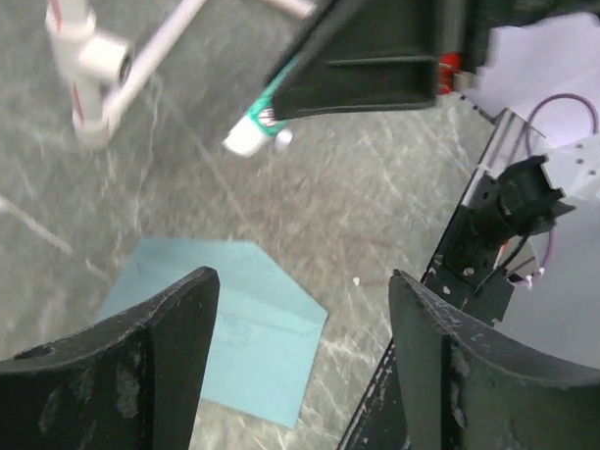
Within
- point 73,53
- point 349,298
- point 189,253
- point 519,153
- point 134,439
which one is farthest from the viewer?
point 519,153

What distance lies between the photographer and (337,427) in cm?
44.1

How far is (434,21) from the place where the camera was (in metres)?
0.18

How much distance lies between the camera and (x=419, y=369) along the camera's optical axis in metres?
0.10

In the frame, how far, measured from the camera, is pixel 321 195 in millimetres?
557

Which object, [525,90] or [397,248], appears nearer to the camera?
[397,248]

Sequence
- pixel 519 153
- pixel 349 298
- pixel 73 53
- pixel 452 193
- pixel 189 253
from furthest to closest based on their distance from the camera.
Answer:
pixel 519 153 > pixel 452 193 > pixel 349 298 > pixel 189 253 > pixel 73 53

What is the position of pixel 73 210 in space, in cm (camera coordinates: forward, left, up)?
(44.9, 23.5, 1.5)

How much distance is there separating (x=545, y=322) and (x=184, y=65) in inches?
24.29

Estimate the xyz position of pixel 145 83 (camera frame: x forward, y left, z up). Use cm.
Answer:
(54.3, 19.4, 17.8)

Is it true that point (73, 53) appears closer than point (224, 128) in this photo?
Yes

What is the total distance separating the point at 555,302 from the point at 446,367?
0.64 metres

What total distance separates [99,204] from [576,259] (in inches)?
27.46

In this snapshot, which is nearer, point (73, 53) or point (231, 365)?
point (73, 53)

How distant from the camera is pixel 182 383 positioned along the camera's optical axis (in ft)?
0.36

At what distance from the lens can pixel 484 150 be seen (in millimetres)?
704

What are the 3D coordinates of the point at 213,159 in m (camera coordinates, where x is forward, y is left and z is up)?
(0.528, 0.106, 0.081)

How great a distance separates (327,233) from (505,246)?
0.932ft

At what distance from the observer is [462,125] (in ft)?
2.33

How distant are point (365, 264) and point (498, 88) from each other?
0.47 metres

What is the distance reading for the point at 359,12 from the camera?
0.18 meters

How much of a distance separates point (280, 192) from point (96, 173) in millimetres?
210

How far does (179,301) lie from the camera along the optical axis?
0.356 ft
